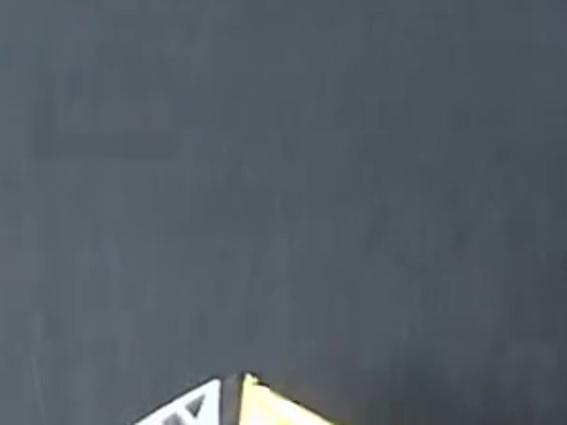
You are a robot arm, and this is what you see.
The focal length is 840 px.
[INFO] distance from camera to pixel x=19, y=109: 24.8 centimeters
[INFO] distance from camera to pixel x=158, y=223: 22.5 centimeters
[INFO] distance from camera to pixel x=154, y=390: 20.2 centimeters
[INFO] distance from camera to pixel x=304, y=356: 20.1 centimeters
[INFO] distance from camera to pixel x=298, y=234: 21.8 centimeters
